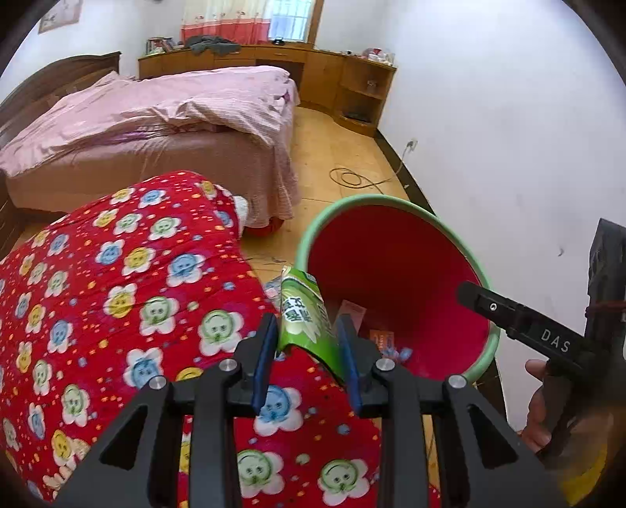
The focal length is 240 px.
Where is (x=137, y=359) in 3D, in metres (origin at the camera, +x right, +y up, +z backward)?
(-0.137, -0.080, -0.142)

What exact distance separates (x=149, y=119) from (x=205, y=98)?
231mm

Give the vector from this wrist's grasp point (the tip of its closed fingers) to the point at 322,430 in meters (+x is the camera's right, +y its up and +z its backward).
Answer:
(0.009, -0.085, -0.006)

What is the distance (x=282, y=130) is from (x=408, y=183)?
3.590ft

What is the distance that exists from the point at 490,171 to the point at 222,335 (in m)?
1.14

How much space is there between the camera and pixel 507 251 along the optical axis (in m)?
0.70

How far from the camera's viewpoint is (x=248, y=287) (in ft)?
0.67

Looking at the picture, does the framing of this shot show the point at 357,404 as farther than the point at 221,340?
No

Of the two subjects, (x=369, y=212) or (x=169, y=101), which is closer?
(x=369, y=212)

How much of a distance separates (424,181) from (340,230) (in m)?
1.30

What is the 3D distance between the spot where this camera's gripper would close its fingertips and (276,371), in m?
0.06

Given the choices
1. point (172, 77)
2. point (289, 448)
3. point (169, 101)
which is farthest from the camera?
point (172, 77)

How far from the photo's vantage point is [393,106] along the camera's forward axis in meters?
1.74

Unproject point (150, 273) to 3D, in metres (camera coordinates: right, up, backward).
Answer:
(-0.154, -0.014, -0.195)

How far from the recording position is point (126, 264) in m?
0.20

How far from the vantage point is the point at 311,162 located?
157.3 cm

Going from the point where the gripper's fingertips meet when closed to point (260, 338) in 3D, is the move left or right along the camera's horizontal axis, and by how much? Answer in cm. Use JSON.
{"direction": "left", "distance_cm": 1.9}

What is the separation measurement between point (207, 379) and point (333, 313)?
1.256ft

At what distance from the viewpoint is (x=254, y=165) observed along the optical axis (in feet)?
2.37

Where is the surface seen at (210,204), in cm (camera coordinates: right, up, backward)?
(-12.6, 6.7, -27.9)

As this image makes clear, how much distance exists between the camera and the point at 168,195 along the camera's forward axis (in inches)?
10.81

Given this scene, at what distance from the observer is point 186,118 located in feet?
2.01

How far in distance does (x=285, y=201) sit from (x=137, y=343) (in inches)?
28.68

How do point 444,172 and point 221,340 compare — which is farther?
point 444,172

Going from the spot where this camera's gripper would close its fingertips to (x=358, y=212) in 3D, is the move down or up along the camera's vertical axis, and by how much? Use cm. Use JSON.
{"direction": "up", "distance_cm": 9.2}

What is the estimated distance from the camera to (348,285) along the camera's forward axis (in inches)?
16.59

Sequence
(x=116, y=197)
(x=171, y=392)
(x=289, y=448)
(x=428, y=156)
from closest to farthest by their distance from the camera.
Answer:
1. (x=171, y=392)
2. (x=289, y=448)
3. (x=116, y=197)
4. (x=428, y=156)
